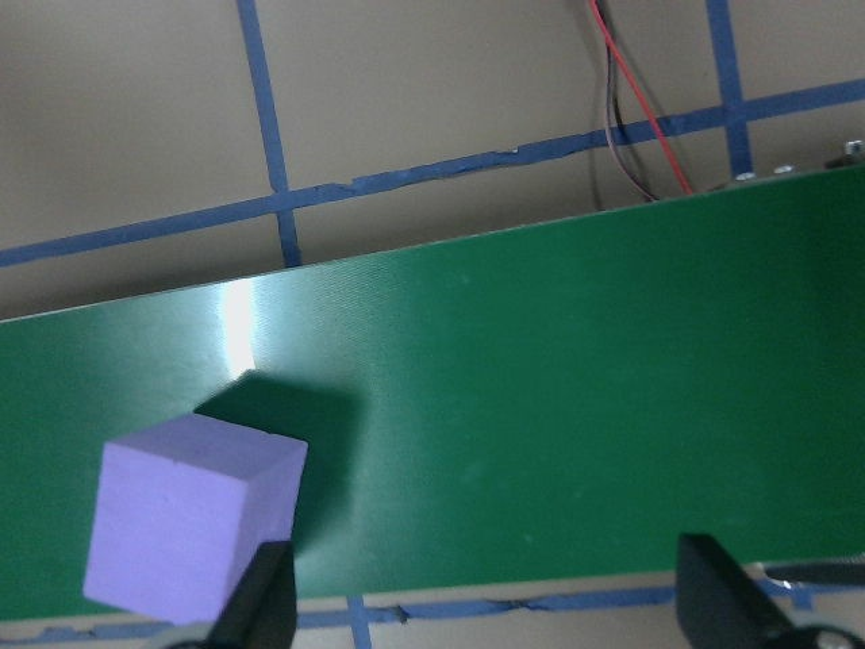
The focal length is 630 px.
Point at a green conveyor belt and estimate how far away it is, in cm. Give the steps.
Pixel: (541, 446)
Edge pixels: (420, 248), (447, 585)
Span in the image = sqrt((447 - 420)**2 + (585 - 248)**2) = 338 px
Actual span ~ 14.7 cm
Distance = focal length * actual span / span in the image = 630 * 14.7 / 338 = 27.4 cm
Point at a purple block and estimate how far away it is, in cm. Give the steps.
Pixel: (191, 519)
Edge pixels: (172, 622), (211, 417)
Span in the image = sqrt((211 - 172)**2 + (622 - 417)**2) = 209 px
Actual span ~ 8.3 cm
Distance = focal length * actual span / span in the image = 630 * 8.3 / 209 = 25.0 cm
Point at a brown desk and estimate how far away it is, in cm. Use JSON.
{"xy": [446, 96], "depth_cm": 32.7}
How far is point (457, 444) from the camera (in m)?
0.270
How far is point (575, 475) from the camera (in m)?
0.263
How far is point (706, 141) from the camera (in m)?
0.308
